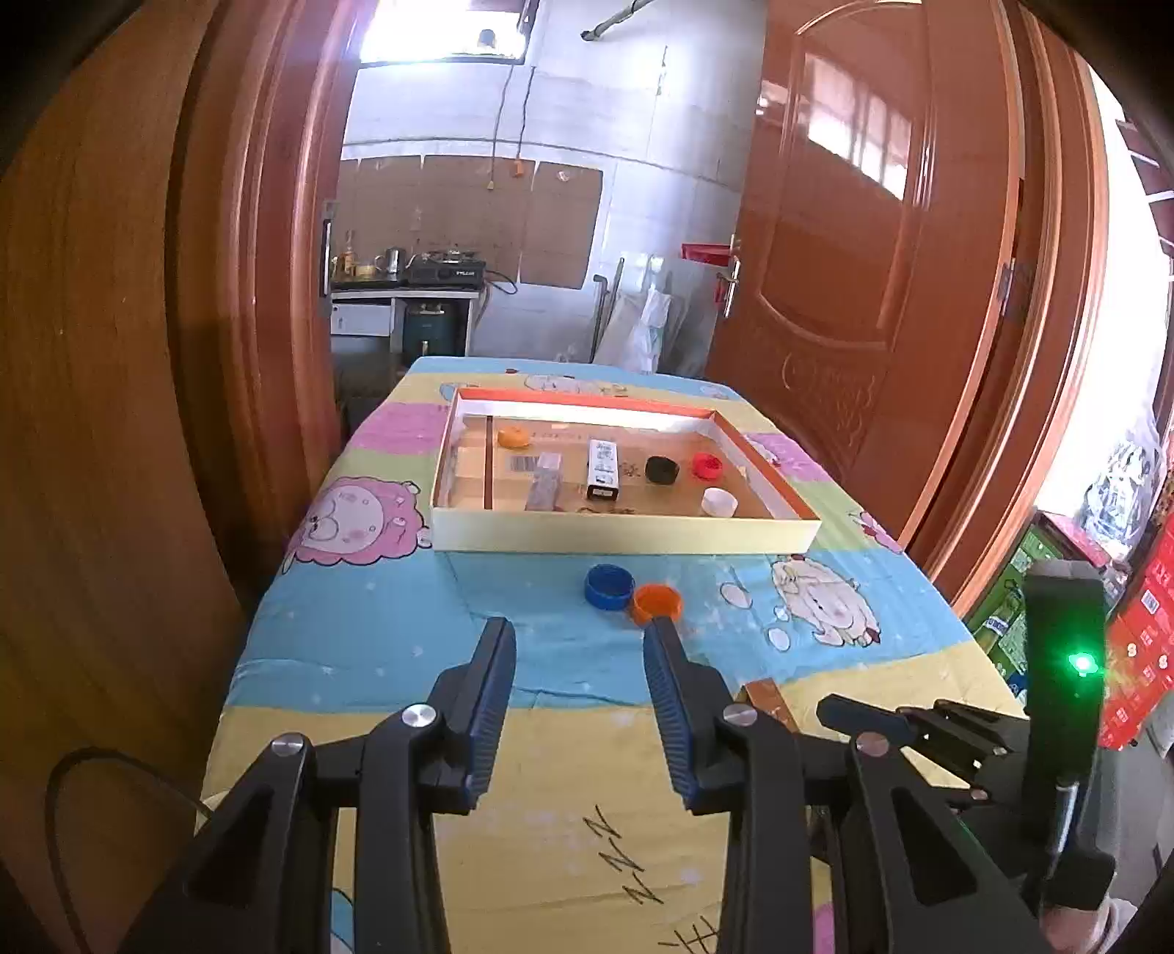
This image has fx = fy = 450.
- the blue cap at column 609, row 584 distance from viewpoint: 0.272 meters.
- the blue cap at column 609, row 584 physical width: 0.030 meters.
